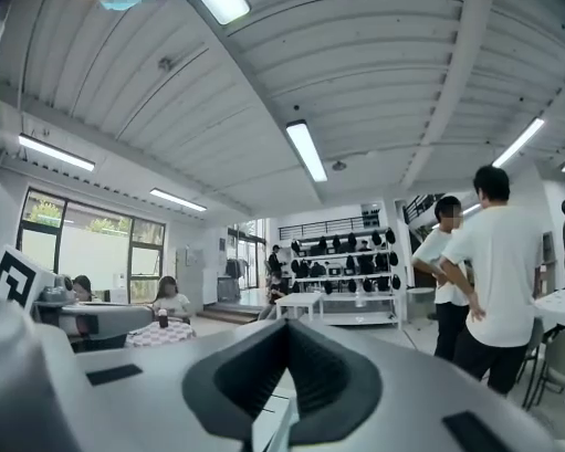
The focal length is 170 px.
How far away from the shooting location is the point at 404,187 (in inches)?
127.08

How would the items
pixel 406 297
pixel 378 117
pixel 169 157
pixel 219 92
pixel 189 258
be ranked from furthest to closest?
pixel 189 258 > pixel 406 297 > pixel 169 157 > pixel 378 117 > pixel 219 92

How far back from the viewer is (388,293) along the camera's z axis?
8.771 feet

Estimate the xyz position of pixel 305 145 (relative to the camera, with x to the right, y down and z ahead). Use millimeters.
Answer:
(249, -895, 1751)

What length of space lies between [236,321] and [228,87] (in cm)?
408.6

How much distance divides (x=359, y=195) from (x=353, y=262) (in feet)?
5.44

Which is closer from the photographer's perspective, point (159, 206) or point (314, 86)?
point (314, 86)

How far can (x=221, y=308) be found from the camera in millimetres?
4008

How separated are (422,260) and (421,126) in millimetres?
1965

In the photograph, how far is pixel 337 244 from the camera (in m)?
3.04

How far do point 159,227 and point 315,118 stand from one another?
14.645 ft

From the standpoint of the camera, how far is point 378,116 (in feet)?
5.53

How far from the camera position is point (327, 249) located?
318.8 centimetres

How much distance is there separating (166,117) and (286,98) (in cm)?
138.3

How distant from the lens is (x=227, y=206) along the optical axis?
3.73 m

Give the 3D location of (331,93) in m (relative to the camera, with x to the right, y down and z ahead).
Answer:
(0.488, -1.395, 1.466)

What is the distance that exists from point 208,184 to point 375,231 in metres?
3.31

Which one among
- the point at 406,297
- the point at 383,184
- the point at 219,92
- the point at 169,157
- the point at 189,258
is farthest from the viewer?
the point at 189,258

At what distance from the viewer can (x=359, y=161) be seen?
8.726 ft

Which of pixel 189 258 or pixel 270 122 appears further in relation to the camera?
pixel 189 258

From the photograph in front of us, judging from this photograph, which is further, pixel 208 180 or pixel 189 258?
pixel 189 258

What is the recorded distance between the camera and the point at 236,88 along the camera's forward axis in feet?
4.55

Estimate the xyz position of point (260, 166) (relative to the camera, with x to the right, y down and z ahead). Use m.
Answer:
(-0.372, -1.001, 2.727)
